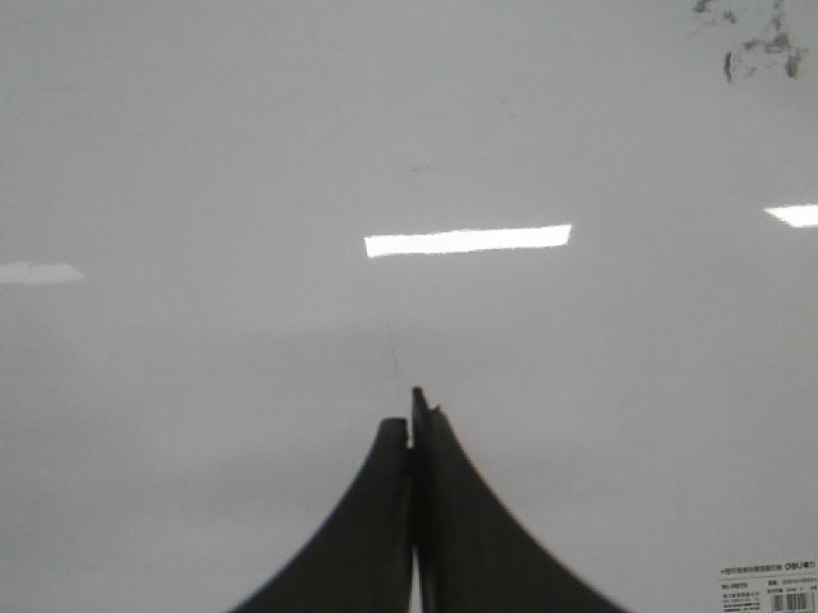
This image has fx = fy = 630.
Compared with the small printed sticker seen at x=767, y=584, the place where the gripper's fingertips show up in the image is higher.
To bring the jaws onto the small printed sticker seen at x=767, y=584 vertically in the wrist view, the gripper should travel 145 mm down.
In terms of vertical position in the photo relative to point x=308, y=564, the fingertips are further up.
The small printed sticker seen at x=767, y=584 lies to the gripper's right.
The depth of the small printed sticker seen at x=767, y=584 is 275 mm.
